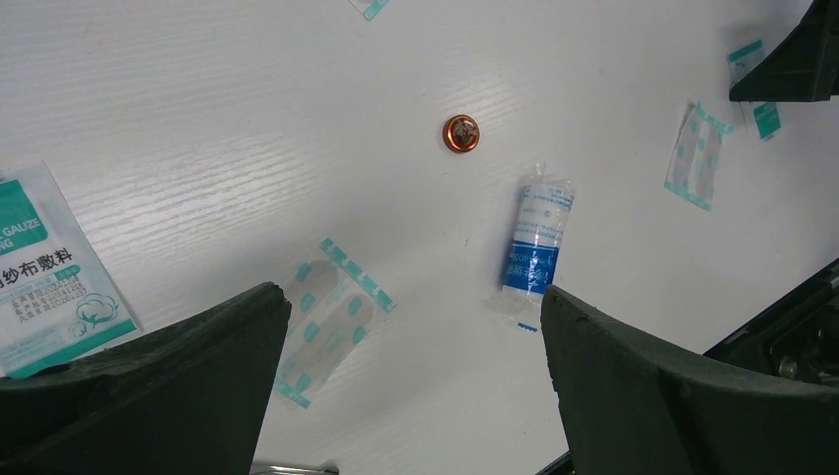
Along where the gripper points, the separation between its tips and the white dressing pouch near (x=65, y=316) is 1.0 inches.
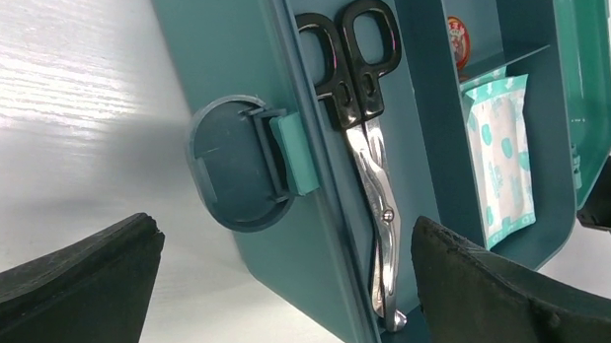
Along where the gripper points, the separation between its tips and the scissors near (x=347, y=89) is 2.2 inches.
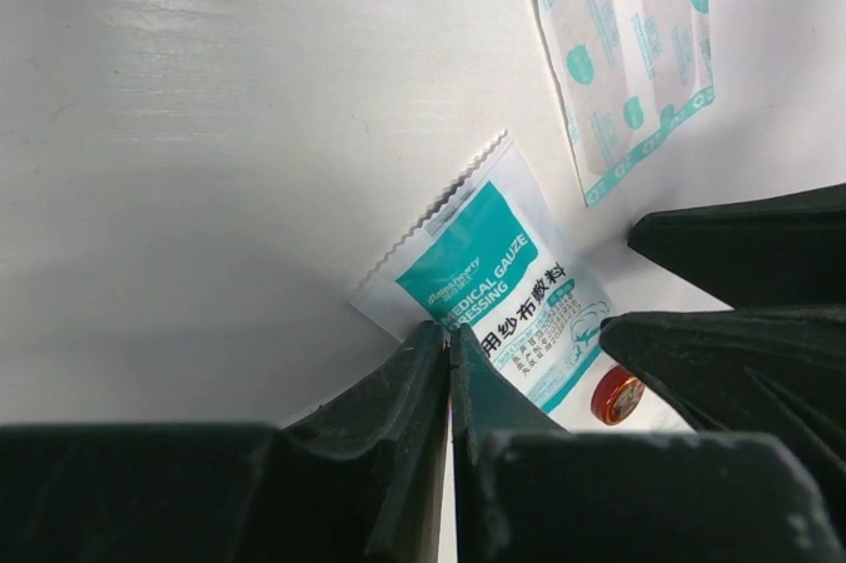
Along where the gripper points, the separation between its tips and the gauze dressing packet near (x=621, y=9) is 2.7 inches.
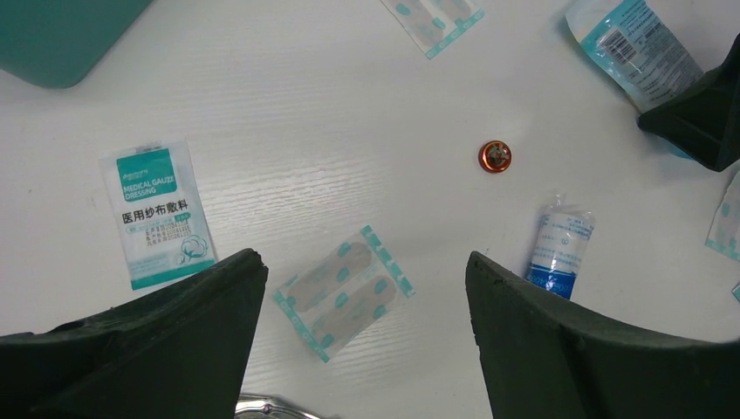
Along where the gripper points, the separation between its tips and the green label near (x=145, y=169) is 4.3 inches.
